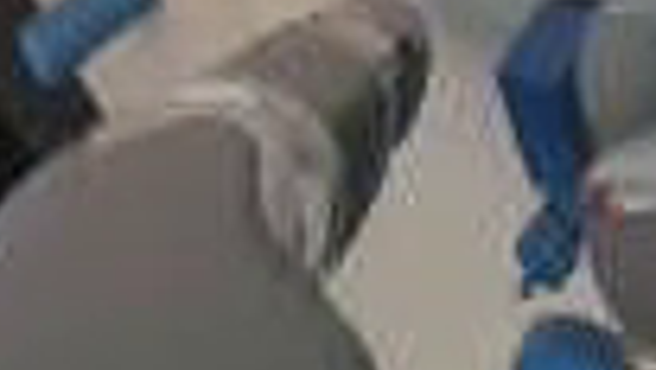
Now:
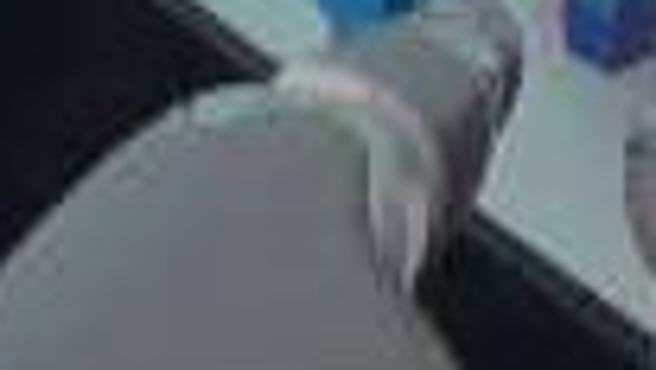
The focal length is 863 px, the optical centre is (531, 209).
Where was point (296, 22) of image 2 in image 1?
out of view
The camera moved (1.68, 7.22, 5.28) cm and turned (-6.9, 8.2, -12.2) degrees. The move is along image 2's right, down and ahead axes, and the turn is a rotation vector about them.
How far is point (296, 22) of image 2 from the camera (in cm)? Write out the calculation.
Same point in image 1: out of view, so can't triangulate
Depth: about 25.9 cm
